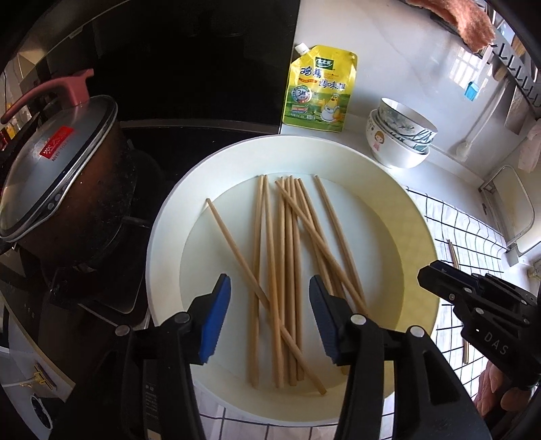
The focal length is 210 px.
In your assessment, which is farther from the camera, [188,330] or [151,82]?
[151,82]

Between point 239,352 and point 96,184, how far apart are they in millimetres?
198

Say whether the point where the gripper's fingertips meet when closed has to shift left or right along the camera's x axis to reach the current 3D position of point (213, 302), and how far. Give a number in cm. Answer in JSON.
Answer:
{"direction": "left", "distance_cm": 2.6}

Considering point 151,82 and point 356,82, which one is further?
point 356,82

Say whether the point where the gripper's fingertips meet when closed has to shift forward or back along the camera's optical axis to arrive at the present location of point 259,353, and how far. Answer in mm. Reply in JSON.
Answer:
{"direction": "forward", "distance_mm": 37}

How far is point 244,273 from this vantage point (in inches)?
8.06

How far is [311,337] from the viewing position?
179mm

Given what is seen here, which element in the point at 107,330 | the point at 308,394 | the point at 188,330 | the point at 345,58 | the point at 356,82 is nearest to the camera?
the point at 188,330

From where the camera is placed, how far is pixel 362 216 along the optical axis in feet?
0.835

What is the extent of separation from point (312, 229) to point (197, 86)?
310mm

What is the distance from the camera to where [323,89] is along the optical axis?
0.321 meters

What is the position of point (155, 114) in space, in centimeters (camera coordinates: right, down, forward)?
(-23.9, -23.5, 33.7)

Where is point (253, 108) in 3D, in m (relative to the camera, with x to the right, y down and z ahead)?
(-0.030, -0.211, 0.323)

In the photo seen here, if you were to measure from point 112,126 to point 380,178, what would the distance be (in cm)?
29.9

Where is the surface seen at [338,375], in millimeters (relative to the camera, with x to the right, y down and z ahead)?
(68, 148, 159)

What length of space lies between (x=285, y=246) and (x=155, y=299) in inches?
5.54

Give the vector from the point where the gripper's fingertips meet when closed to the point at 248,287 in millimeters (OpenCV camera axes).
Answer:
(-22, 25, 68)

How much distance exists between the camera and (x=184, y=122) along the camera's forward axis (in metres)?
0.351

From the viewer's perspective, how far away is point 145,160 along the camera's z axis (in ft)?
0.777

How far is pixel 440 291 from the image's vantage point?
115 mm

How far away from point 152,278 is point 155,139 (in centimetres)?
31.3

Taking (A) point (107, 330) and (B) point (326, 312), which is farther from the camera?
(A) point (107, 330)

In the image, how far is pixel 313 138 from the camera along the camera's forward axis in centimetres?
23.3

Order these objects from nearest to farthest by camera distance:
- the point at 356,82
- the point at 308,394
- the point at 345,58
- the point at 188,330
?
the point at 188,330, the point at 308,394, the point at 345,58, the point at 356,82

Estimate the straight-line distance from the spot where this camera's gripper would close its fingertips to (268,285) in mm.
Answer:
71

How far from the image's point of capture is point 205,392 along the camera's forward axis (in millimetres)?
102

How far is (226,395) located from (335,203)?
0.243 m
